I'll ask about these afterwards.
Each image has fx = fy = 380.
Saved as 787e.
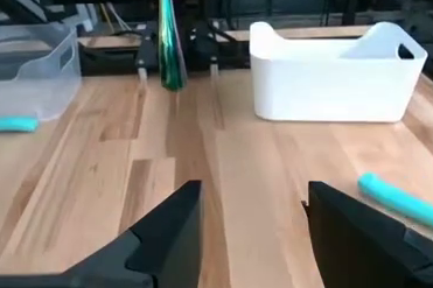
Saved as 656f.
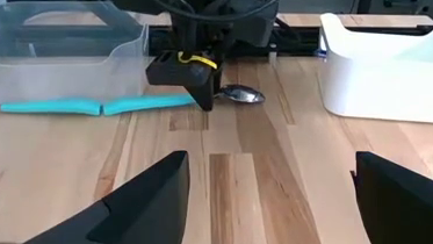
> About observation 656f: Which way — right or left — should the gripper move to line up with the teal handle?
left
